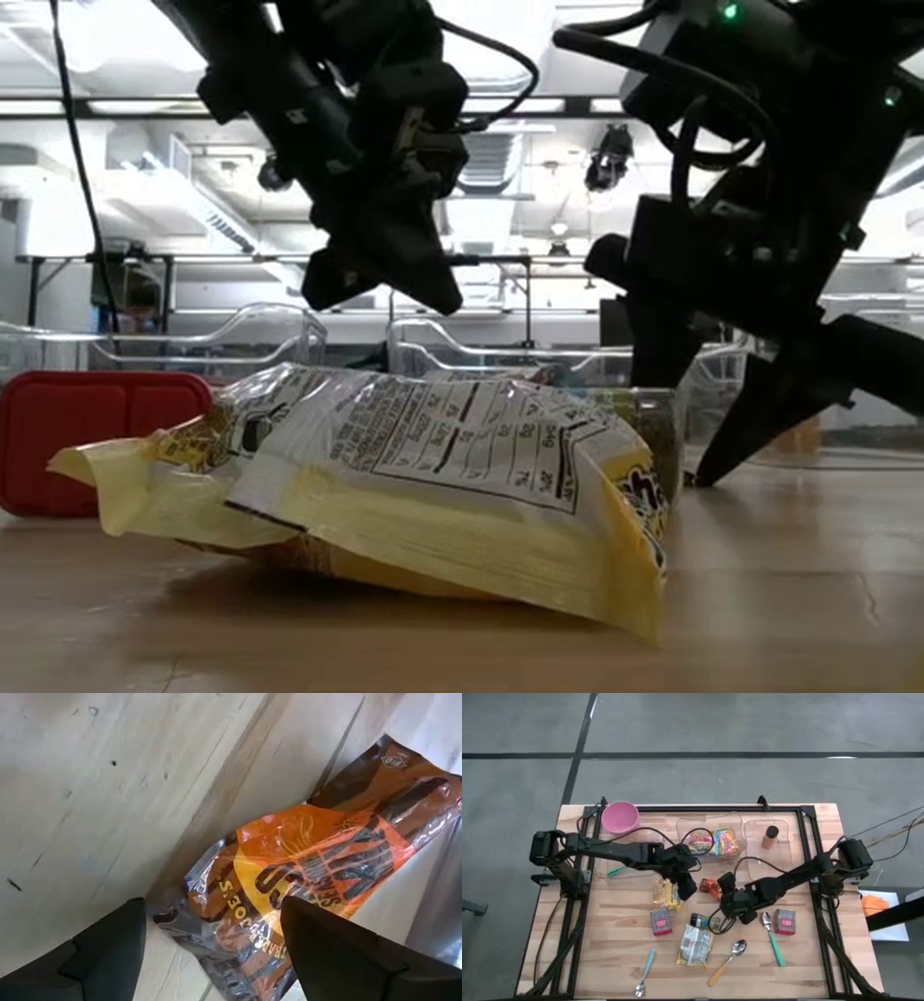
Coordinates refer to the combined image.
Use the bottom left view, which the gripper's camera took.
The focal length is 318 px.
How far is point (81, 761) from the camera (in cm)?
7.7
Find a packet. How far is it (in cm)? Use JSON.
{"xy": [319, 896], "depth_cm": 10.8}
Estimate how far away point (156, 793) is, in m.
0.088
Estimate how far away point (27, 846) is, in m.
0.075
